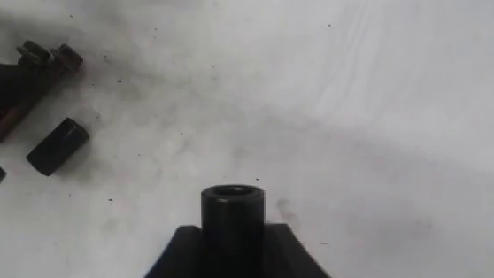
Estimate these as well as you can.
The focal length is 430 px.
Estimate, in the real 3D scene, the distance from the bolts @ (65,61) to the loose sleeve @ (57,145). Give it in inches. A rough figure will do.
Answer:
about 2 inches
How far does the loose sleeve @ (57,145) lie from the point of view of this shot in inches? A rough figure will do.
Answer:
about 10 inches
